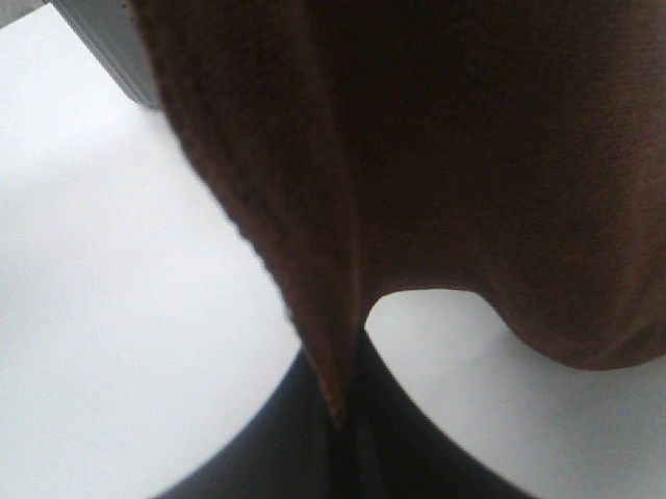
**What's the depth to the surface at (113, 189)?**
~260 mm

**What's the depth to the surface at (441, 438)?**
~75 mm

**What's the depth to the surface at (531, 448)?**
~182 mm

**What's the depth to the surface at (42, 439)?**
~217 mm

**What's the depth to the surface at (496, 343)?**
~193 mm

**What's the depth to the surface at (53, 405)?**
~221 mm

